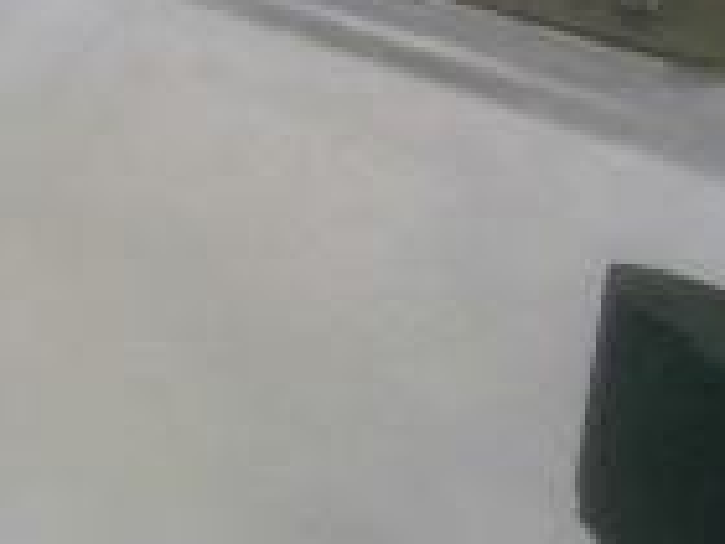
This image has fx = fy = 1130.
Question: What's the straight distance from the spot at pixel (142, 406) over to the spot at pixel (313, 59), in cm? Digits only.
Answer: 10.0

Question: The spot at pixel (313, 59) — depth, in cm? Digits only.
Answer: 26.9

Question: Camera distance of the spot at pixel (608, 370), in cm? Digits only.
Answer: 10.1

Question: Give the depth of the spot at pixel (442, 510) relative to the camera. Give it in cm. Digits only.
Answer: 19.2

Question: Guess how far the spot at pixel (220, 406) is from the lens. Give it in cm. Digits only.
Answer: 20.9

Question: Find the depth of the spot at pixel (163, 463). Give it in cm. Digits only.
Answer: 20.3

